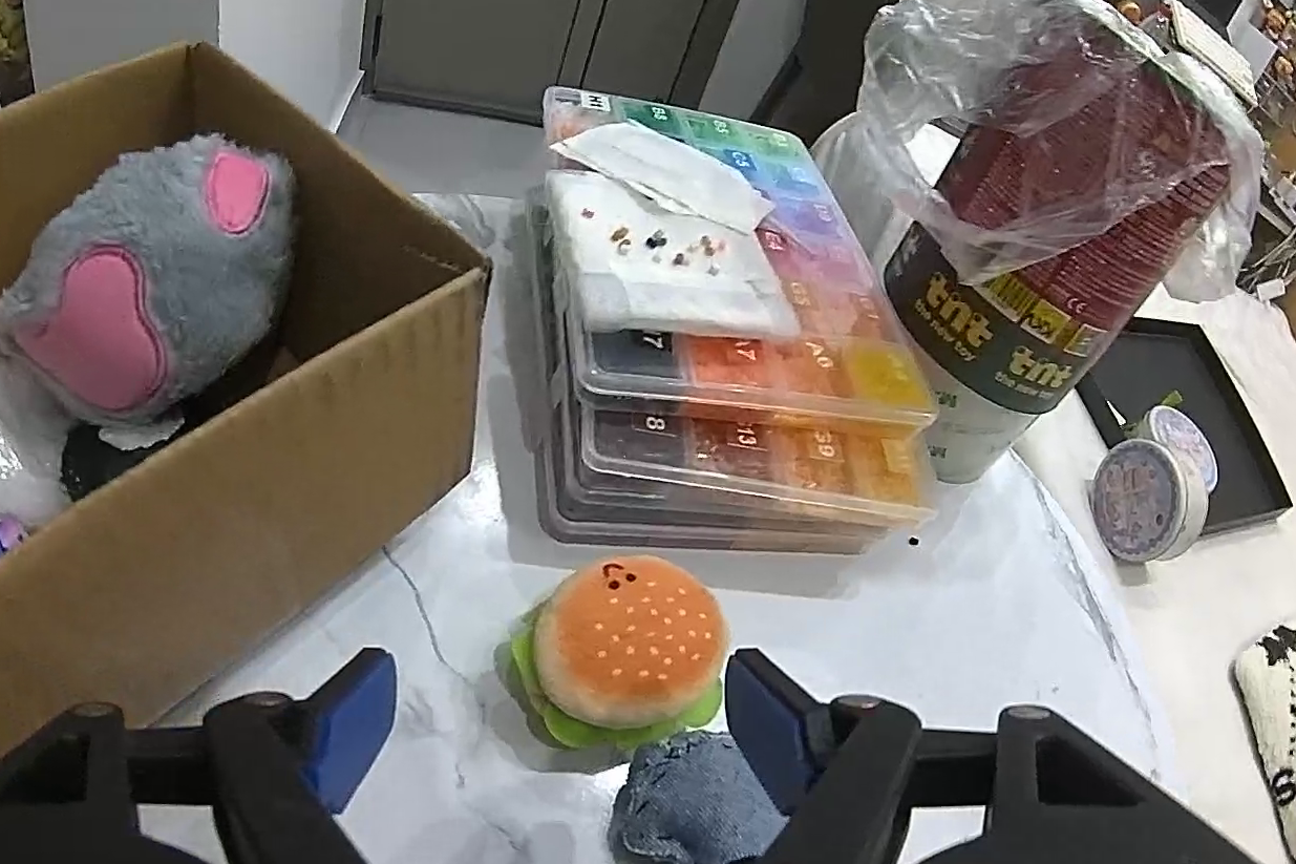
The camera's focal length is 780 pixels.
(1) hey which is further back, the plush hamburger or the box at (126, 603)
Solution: The plush hamburger is more distant.
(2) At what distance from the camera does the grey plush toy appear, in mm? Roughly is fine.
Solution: Somewhere near 174 mm.
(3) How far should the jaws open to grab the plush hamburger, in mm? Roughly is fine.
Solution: roughly 59 mm
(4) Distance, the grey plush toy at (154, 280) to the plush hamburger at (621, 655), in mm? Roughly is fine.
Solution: I get 155 mm.
